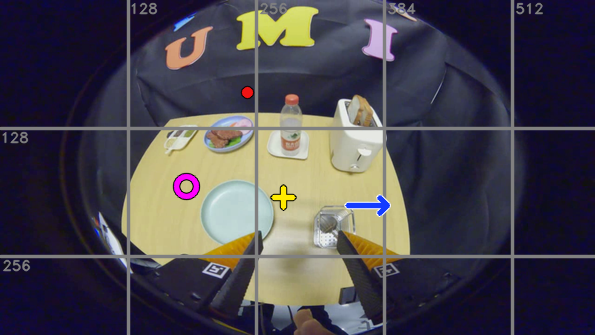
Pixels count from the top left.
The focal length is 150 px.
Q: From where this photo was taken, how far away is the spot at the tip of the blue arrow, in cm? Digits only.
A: 39.9
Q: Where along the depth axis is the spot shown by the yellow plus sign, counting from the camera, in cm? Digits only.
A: 40.3
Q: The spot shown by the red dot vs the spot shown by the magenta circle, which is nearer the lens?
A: spot shown by the magenta circle
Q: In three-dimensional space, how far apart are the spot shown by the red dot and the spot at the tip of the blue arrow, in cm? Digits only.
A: 80.8
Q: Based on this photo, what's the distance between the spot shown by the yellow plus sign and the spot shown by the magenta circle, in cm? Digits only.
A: 33.5
